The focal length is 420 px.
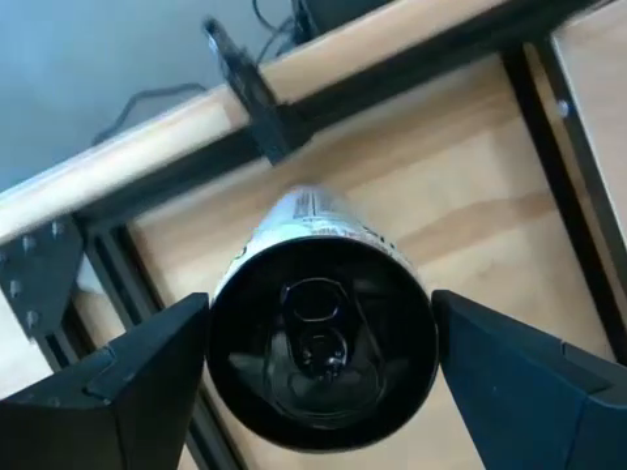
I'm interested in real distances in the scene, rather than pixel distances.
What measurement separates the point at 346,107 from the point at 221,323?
0.520ft

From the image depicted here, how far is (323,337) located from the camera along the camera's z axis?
0.094 meters

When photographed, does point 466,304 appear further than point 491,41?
No

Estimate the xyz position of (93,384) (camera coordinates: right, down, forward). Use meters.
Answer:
(-0.032, 0.022, 0.059)

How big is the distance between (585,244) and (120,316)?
0.267 metres

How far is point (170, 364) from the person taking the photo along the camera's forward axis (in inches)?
3.01

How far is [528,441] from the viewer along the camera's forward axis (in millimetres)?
73

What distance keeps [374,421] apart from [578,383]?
4.7cm

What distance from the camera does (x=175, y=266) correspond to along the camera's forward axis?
0.819ft

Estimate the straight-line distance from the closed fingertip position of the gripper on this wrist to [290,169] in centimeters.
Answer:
14.4

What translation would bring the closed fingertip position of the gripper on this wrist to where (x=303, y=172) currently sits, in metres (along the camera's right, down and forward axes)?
(-0.009, -0.055, 0.132)

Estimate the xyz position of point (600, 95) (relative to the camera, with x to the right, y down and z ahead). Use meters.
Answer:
(0.125, -0.061, 0.193)

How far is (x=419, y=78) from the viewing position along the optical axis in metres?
0.218

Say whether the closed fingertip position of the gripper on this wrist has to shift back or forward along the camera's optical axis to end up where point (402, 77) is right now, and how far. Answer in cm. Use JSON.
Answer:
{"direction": "forward", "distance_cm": 10.8}

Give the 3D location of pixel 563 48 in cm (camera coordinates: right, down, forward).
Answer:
(10.7, -8.0, 18.9)

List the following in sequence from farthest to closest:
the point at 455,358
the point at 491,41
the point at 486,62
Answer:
the point at 486,62
the point at 491,41
the point at 455,358

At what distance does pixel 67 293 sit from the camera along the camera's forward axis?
0.229m

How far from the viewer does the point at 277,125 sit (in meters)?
0.208

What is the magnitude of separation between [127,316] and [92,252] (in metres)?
0.041

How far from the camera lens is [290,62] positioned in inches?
8.72

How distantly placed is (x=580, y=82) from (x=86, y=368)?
0.217 meters

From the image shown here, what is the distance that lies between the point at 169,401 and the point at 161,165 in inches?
6.81

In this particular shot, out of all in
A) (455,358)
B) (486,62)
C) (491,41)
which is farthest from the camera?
(486,62)

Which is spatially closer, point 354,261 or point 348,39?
point 354,261

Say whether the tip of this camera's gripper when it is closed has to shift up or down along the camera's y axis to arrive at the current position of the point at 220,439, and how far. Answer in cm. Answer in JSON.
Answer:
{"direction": "down", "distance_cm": 10.7}

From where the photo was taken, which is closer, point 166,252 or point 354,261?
point 354,261

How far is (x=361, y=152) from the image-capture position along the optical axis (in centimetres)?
24.0
